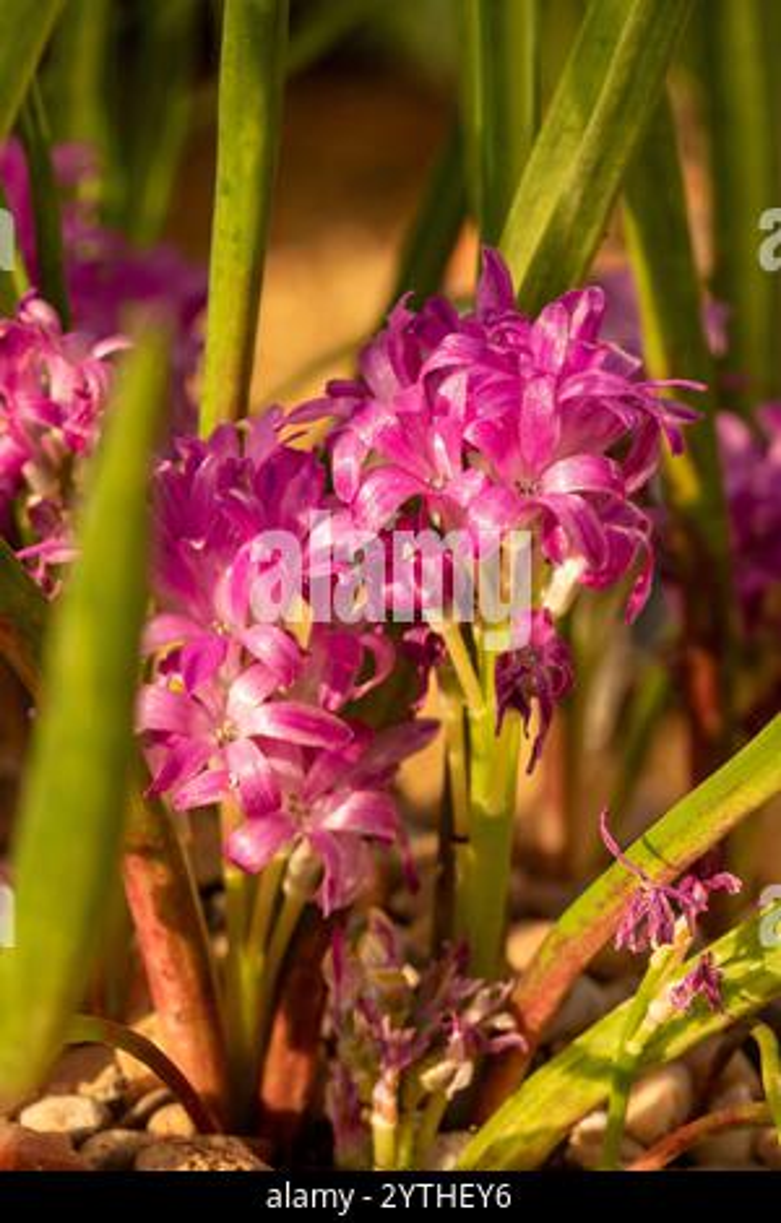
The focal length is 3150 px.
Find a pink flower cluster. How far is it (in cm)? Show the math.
Location: (264, 672)
Opposite edges: (191, 438), (326, 912)
Span in pixels = √((326 − 191)² + (912 − 438)²) = 493 px
True span ≈ 5.2 cm
Distance = focal length × true span / span in pixels = 3150 × 5.2 / 493 = 33.2 cm
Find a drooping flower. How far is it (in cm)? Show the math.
Location: (404, 1029)
Opposite edges: (342, 1156), (449, 948)
Span in pixels = √((449 − 342)² + (1156 − 948)²) = 234 px
True span ≈ 2.6 cm
Distance = focal length × true span / span in pixels = 3150 × 2.6 / 234 = 35.0 cm
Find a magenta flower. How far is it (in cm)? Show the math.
Location: (506, 428)
Opposite edges: (334, 386), (652, 469)
Span in pixels = √((652 − 334)² + (469 − 386)²) = 329 px
True span ≈ 3.4 cm
Distance = focal length × true span / span in pixels = 3150 × 3.4 / 329 = 32.6 cm
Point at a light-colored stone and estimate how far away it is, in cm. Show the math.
Location: (199, 1156)
Opposite edges: (139, 1154), (266, 1164)
Span in pixels = √((266 − 139)² + (1164 − 1154)²) = 127 px
True span ≈ 1.4 cm
Distance = focal length × true span / span in pixels = 3150 × 1.4 / 127 = 34.7 cm
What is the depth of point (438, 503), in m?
0.324
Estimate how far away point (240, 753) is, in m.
0.323
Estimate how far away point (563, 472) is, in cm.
32.1
